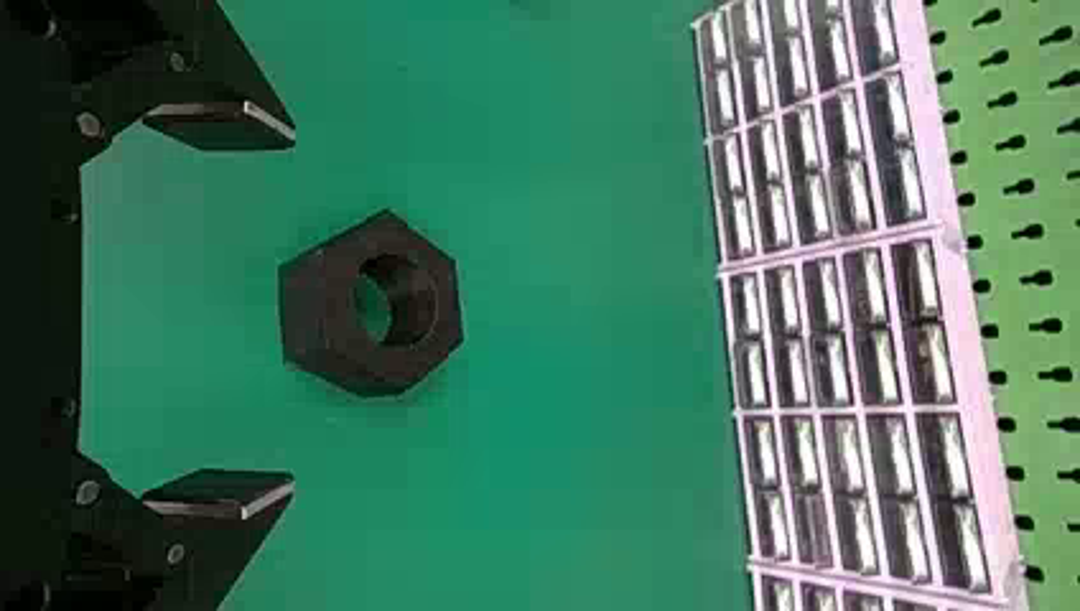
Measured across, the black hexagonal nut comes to 101 millimeters.
